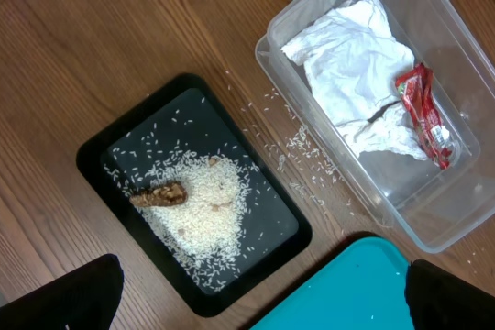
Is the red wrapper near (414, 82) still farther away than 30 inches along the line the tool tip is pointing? no
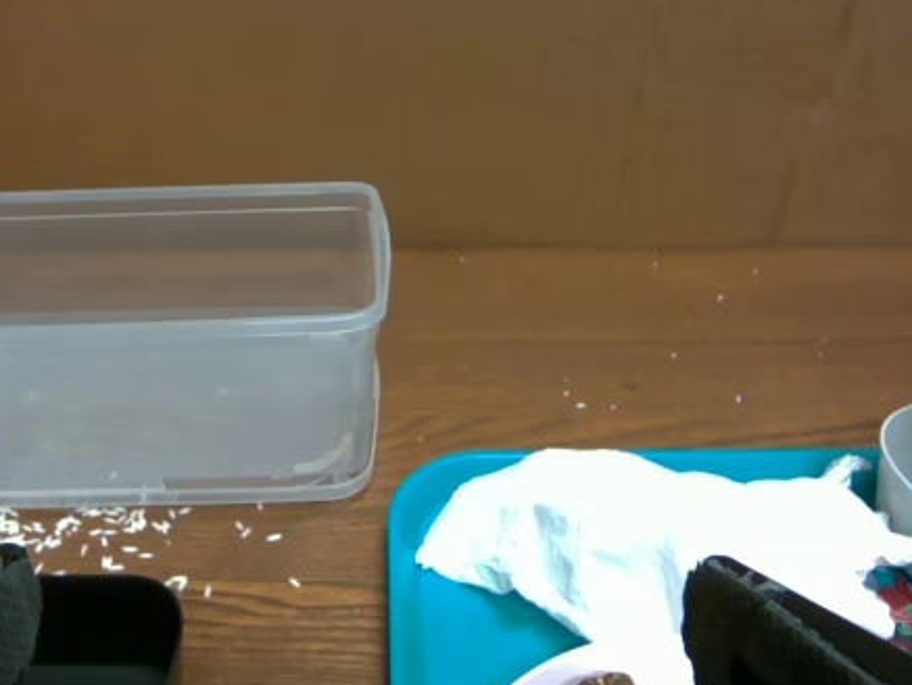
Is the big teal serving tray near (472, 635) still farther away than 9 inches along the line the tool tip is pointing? no
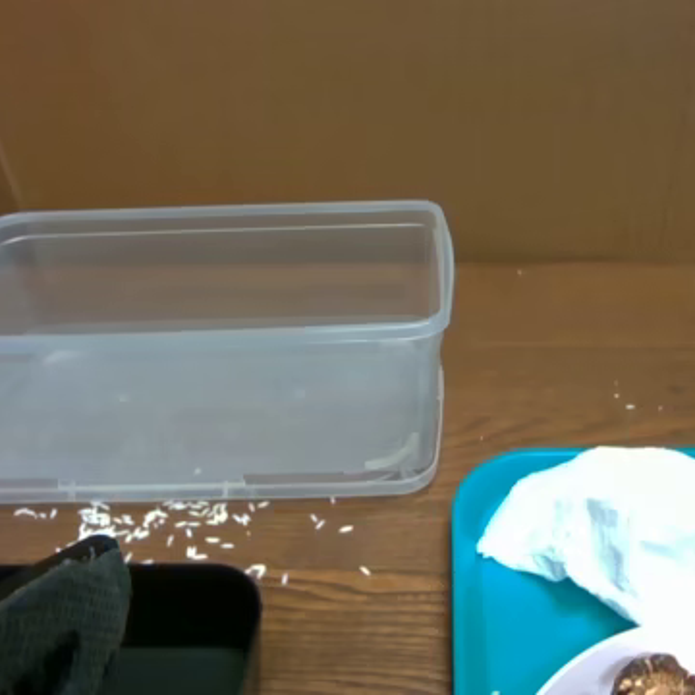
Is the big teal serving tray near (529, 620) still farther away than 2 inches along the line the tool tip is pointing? yes
